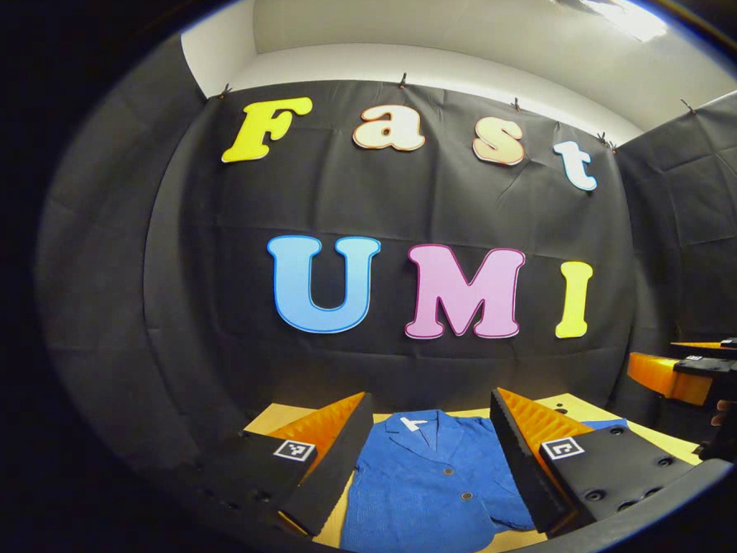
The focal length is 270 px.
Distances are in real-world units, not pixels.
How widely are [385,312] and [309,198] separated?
438 mm

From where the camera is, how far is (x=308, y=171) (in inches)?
29.22

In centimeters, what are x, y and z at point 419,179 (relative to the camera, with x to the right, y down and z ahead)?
(13.9, -32.7, 72.2)

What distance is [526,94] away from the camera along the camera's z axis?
0.695 meters

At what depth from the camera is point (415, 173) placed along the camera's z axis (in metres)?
0.723

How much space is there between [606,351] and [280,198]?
129.5 centimetres

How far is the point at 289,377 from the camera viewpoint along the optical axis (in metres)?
0.772

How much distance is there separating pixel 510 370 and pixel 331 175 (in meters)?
0.886

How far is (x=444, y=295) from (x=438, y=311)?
0.058m

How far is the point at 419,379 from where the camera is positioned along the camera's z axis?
0.733 m

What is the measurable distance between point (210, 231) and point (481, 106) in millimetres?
1075

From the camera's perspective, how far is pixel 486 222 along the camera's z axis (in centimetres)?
71.0

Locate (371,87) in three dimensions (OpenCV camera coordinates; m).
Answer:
(-0.042, -0.779, 0.728)

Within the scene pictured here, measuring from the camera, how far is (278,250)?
0.754 m

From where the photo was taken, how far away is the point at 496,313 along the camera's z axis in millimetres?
695

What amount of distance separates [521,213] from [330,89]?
0.859m

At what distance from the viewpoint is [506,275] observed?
0.690 meters

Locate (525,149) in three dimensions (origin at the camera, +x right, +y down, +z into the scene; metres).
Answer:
(0.507, -0.508, 0.687)
